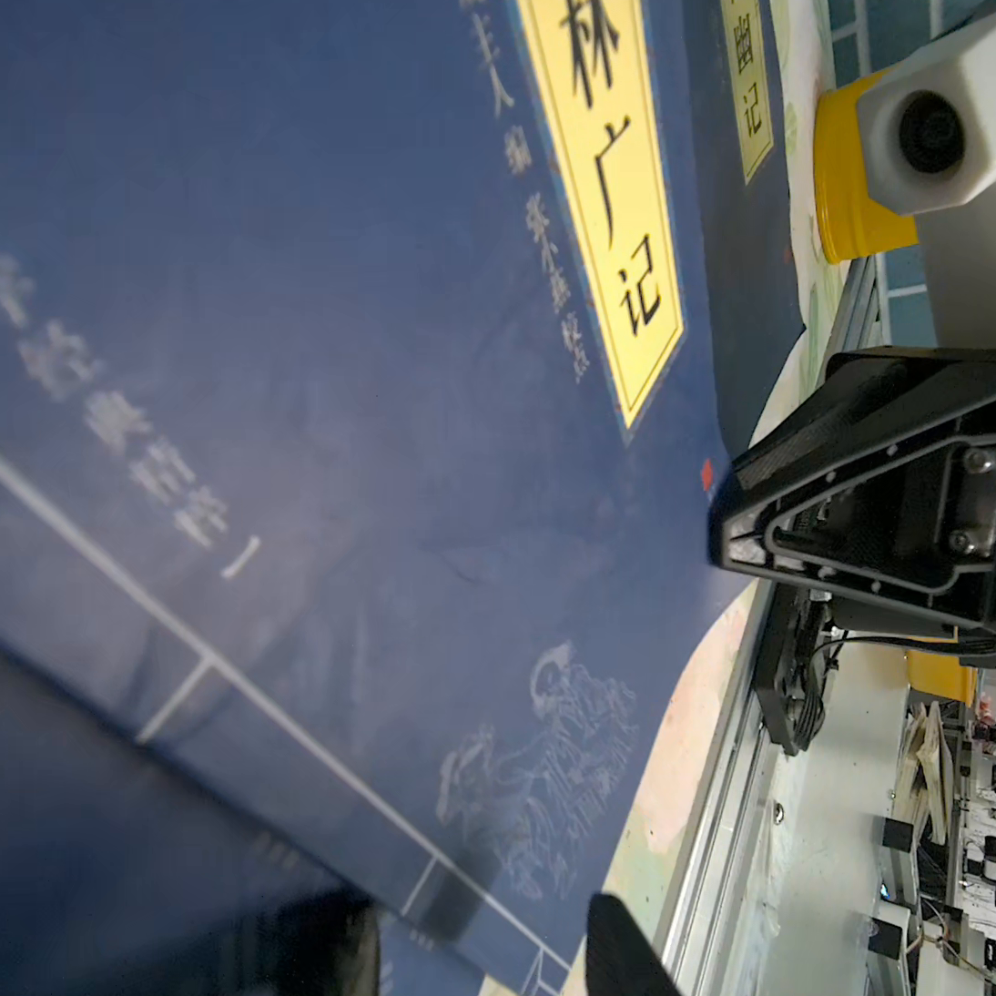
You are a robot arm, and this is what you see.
Question: Which side of the gripper, from the camera's view, would an incorrect description put the yellow cup on, left or right?
a: right
b: left
Answer: b: left

Question: To extend this photo's scene beyond the yellow cup, continuing away from the gripper, should I add canvas on the left or right edge?
a: left
b: right
Answer: b: right

